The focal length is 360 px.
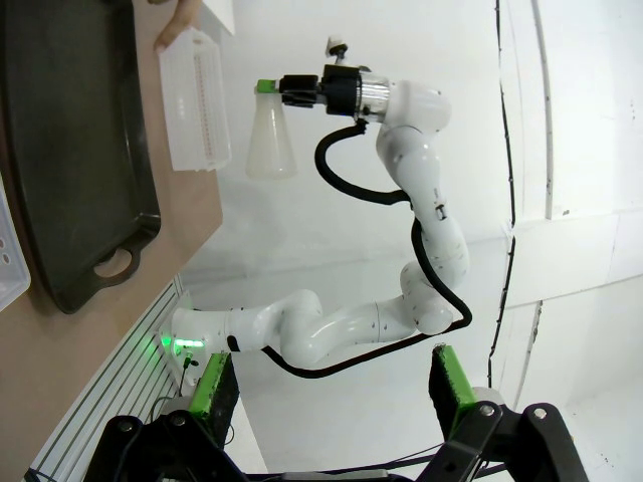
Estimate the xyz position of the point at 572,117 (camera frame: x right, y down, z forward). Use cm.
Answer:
(123.3, -62.8, 141.6)

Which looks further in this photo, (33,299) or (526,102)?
(526,102)

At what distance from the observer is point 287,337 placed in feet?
2.83

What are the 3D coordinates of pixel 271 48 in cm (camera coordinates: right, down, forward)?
(-20.9, -83.6, 138.3)

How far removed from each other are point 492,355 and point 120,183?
6.664 ft

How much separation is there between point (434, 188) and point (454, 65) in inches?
41.63

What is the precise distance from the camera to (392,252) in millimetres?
1737

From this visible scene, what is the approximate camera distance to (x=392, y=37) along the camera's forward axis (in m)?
1.34

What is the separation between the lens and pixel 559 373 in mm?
1976

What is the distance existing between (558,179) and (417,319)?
127.2cm

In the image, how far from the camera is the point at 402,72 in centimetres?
139.3

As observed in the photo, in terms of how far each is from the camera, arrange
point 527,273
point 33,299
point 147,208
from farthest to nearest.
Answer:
point 527,273 > point 147,208 > point 33,299

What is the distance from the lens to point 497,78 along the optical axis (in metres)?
1.37

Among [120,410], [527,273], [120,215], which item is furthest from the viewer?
[527,273]

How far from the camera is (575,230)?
1.61 metres

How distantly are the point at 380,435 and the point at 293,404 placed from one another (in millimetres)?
604

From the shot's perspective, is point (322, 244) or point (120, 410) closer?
point (120, 410)

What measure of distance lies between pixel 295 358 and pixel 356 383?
1.15m

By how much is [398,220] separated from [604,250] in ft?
4.20

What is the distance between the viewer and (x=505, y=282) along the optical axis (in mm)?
1576

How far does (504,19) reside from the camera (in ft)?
4.17

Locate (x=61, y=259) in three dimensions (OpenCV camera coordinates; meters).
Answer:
(-0.277, 0.015, 0.321)

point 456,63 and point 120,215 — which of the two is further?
point 456,63
